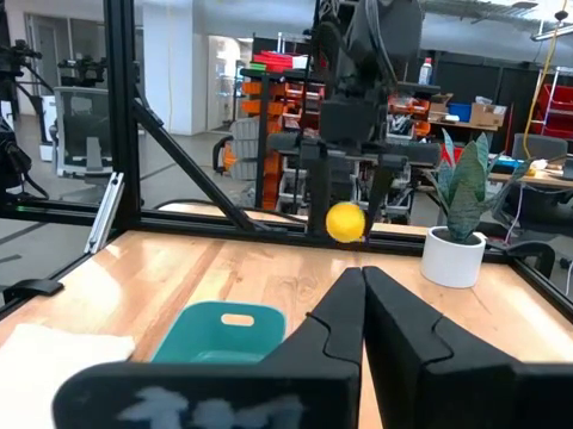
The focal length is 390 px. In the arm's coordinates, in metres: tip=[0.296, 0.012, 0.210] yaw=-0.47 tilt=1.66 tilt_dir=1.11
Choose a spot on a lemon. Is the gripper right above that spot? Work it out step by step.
Lemon: at (346, 223)
Going straight down, the gripper lands: below the picture
Offset right in the picture ≈ 0.019 m
Offset up in the picture ≈ 0.281 m
Picture right, in the arm's axes = (cos(yaw), sin(yaw)) = (cos(-0.47), sin(-0.47)) = (0.892, -0.453)
Picture up, in the arm's axes = (-sin(yaw), cos(yaw)) = (0.453, 0.892)
Move = offset right · picture right + offset up · picture up = 0.019 · (0.892, -0.453) + 0.281 · (0.453, 0.892) = (0.144, 0.242) m
Target = tip + move = (0.296, 0.012) + (0.144, 0.242) = (0.440, 0.254) m
Length of the move = √(0.144² + 0.242²) = 0.282 m
Lined up (within 0.02 m)? 0.282 ≥ 0.02, so no
